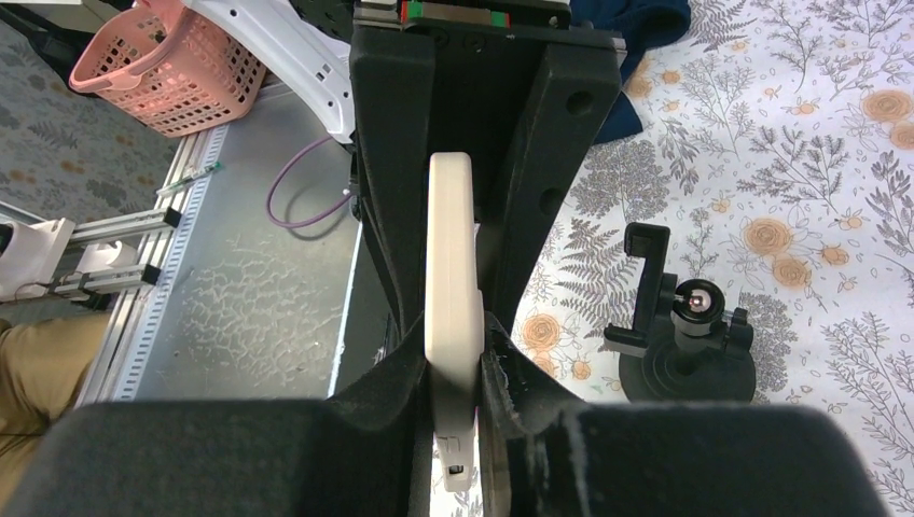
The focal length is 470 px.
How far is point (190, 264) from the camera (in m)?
0.74
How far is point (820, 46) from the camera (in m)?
0.51
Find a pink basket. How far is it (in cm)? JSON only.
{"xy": [182, 80], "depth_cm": 76.6}
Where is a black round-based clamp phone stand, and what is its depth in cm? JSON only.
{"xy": [683, 345], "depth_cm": 32.0}
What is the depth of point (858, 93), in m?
0.47
